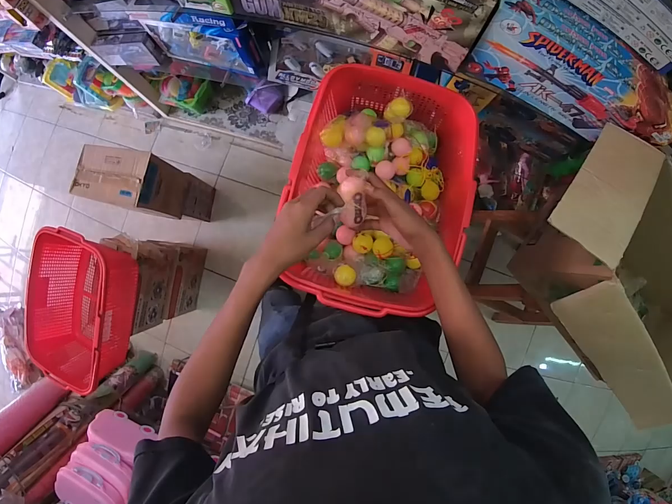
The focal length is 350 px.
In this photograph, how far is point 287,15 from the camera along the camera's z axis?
1.719 ft

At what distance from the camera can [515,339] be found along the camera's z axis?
53.53 inches

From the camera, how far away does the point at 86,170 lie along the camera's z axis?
2.802 feet

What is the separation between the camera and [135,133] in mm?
1416

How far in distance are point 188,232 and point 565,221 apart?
1.403m

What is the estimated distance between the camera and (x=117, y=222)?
144.2 centimetres

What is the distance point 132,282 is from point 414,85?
864mm

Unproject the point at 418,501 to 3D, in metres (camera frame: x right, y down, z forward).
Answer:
(0.052, 0.154, 0.168)

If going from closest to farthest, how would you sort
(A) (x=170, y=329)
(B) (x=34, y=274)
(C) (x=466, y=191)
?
(C) (x=466, y=191), (B) (x=34, y=274), (A) (x=170, y=329)

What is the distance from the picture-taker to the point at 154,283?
1.017 m

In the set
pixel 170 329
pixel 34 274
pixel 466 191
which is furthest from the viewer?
pixel 170 329

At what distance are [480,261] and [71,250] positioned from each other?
1311 millimetres

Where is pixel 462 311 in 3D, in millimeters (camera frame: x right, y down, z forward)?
(171, 82, 443)

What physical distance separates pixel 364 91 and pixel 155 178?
64.6cm

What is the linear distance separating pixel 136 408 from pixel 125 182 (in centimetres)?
76.7

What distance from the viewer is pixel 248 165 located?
1.445 m

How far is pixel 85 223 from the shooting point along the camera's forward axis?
1.441m

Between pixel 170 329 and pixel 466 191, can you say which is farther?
pixel 170 329

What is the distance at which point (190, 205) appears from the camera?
1210 millimetres

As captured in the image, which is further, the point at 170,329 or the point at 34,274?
the point at 170,329

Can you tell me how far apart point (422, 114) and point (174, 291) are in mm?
1029

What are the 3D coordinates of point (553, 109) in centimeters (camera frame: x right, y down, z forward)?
(42.1, -26.3, 52.6)

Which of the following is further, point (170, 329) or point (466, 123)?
point (170, 329)
